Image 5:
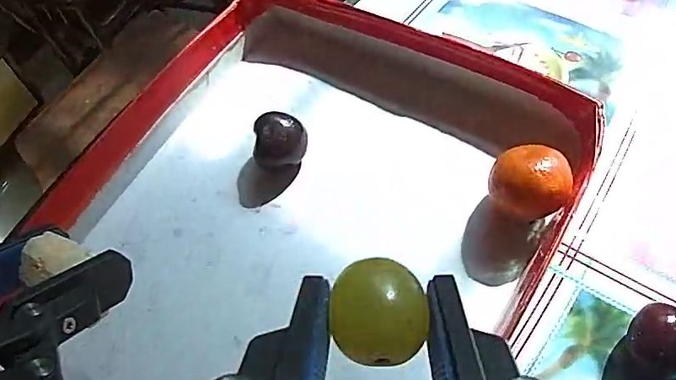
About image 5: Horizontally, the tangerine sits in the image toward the right.
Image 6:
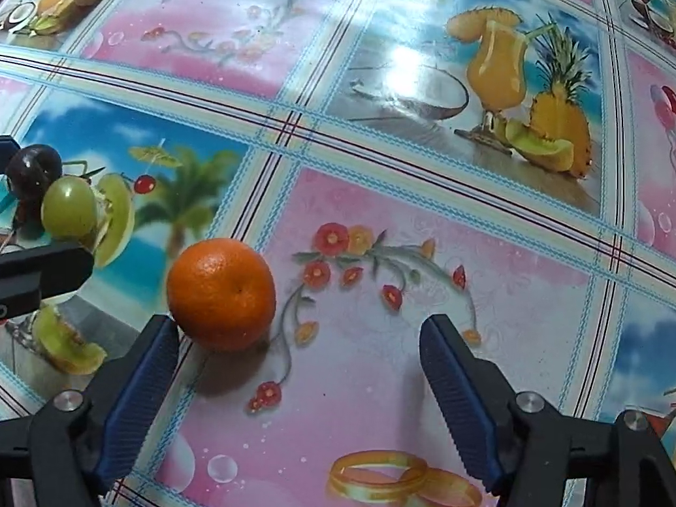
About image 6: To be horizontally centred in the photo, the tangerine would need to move right.
